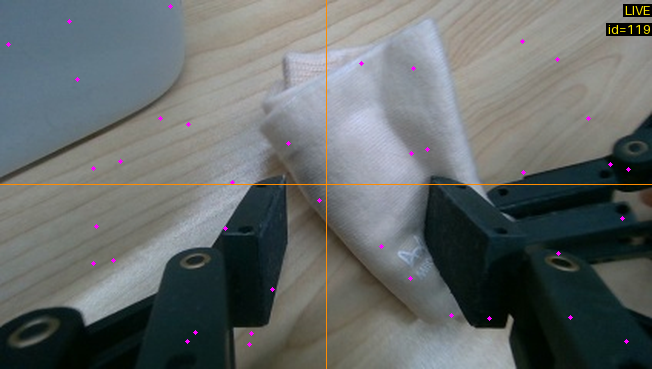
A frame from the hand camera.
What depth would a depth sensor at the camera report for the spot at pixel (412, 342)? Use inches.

4.2

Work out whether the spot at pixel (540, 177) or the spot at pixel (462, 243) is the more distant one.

spot at pixel (540, 177)

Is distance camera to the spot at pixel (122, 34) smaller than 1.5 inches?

No.

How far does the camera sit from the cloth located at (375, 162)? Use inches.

3.5

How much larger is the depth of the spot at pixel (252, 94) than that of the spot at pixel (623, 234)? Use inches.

1.8

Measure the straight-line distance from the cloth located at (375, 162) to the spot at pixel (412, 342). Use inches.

2.4

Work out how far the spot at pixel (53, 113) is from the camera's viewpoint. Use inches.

3.7

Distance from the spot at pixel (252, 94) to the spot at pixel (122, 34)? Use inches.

2.1

